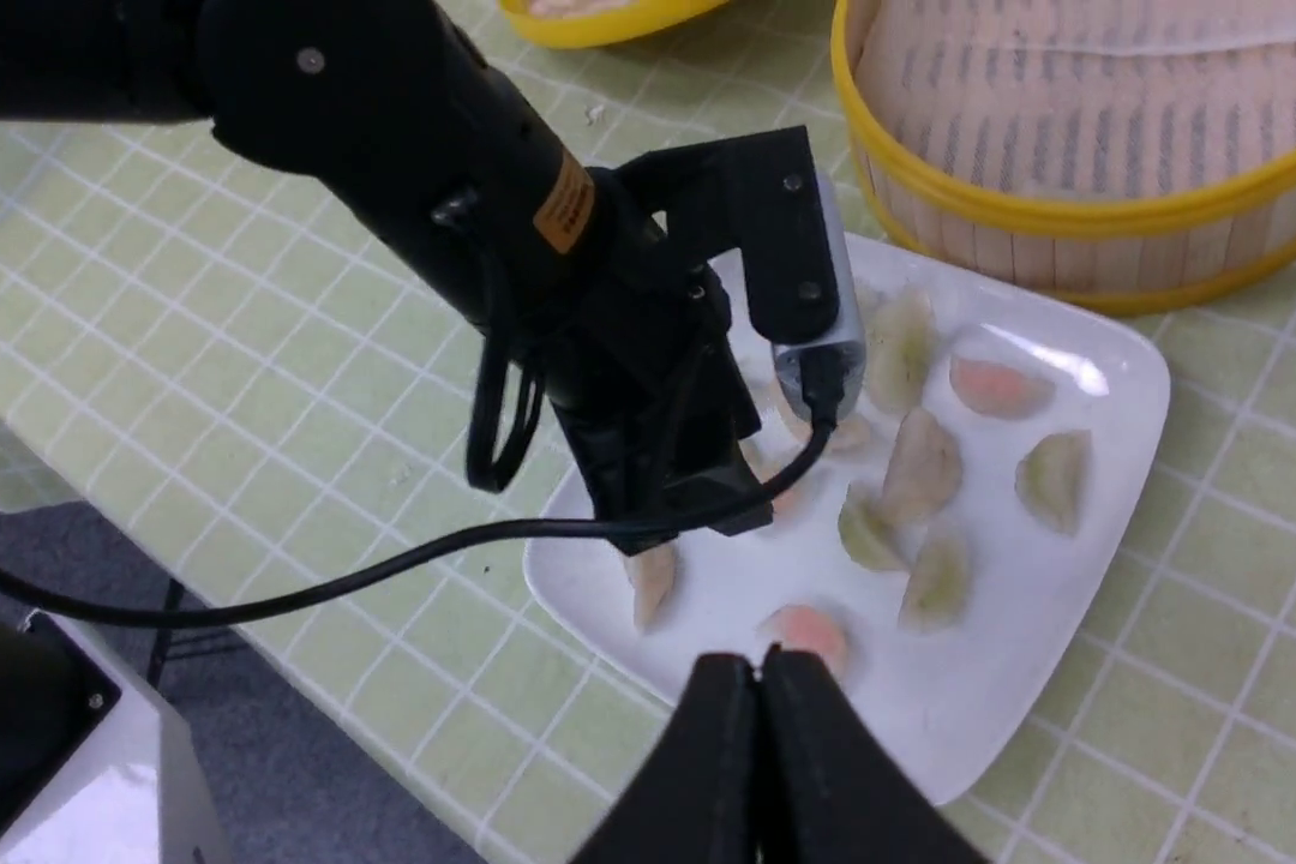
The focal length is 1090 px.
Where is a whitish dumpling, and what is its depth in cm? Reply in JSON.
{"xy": [1051, 469], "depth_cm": 47.4}
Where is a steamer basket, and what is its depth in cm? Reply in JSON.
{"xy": [1143, 256], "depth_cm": 47.1}
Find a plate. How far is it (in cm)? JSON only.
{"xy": [945, 688], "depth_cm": 45.4}
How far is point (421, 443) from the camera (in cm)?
58.4
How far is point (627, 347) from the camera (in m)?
0.329
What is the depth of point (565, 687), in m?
0.502
